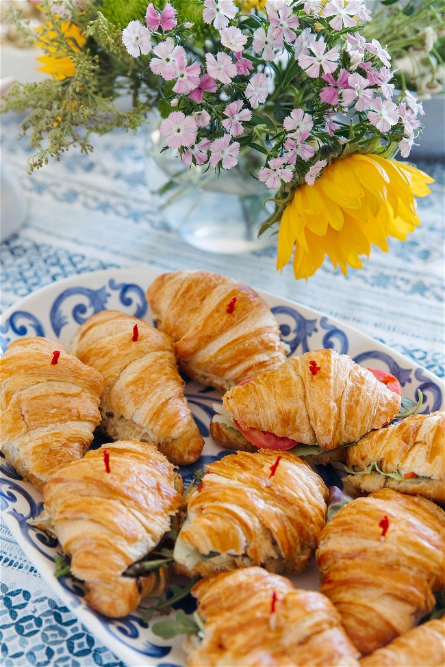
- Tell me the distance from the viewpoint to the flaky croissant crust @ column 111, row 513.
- Approx. 0.56 metres
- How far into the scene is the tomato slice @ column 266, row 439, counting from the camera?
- Approx. 0.63 metres
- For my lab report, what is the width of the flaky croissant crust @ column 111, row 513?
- Approx. 0.08 metres
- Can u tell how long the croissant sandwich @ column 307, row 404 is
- Approx. 0.12 metres
